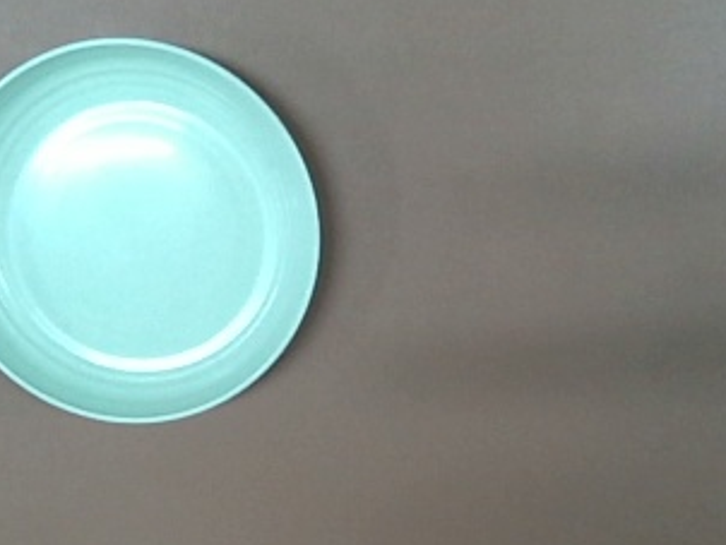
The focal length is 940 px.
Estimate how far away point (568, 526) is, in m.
0.54
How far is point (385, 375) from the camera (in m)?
0.52
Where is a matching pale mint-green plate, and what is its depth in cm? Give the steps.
Pixel: (128, 205)
Edge pixels: (127, 39), (127, 421)
Span in the image = 421 − 39 = 382 px
True span ≈ 19.9 cm
Depth = focal length × true span ÷ span in the image = 940 × 19.9 ÷ 382 = 49.0 cm
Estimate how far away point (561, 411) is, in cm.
52.5
